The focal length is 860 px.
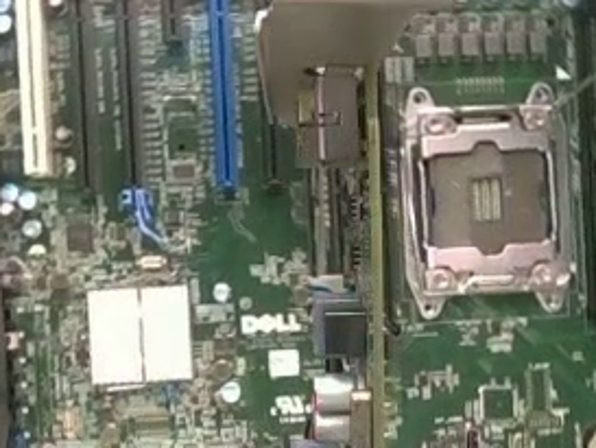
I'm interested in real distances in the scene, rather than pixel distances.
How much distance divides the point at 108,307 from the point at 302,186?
0.101 meters

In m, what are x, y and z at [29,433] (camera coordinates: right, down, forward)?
(-0.120, 0.093, 0.374)

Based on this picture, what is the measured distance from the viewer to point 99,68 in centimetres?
38.7

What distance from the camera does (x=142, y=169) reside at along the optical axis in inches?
15.11

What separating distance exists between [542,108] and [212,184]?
152 millimetres

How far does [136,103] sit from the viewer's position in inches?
15.20

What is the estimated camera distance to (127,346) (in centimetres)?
37.1

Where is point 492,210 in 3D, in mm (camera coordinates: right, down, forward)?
(87, -5, 389)

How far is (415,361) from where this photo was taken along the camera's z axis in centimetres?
38.5

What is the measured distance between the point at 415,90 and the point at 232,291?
0.122 meters

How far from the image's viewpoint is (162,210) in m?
0.384

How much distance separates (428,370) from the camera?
38.5cm

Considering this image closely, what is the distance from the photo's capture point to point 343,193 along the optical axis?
0.386 m

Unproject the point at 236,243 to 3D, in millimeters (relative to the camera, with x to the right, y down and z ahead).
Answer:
(-27, 9, 385)

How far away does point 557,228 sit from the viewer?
1.280 ft
